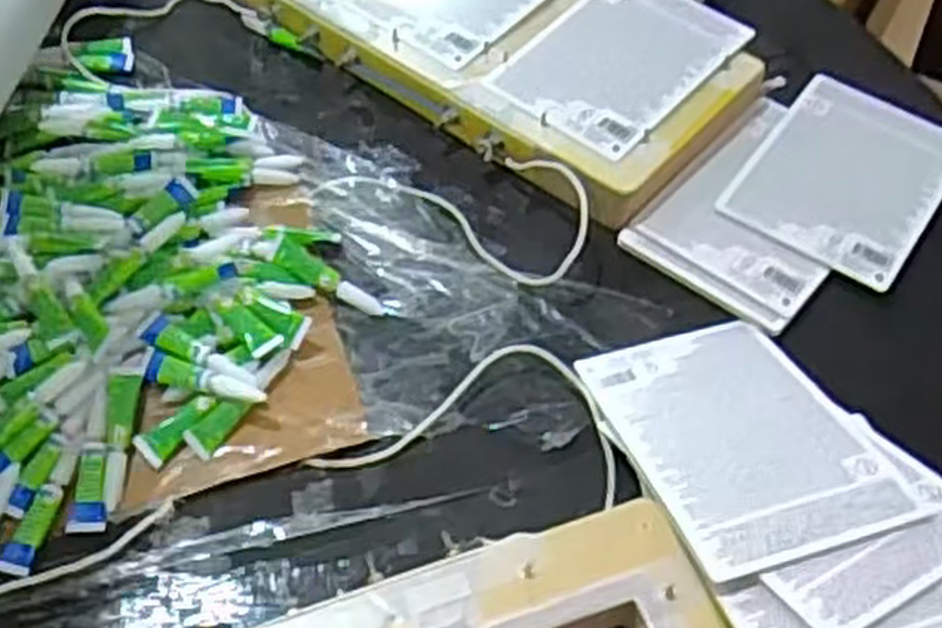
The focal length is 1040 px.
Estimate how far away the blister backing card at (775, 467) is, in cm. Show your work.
Edges: (576, 363), (930, 512)
Actual span ~ 20.5 cm
Span in the image = sqrt((930 - 576)**2 + (512 - 363)**2) = 384 px
Depth = focal length * actual span / span in the image = 1040 * 20.5 / 384 = 55.5 cm
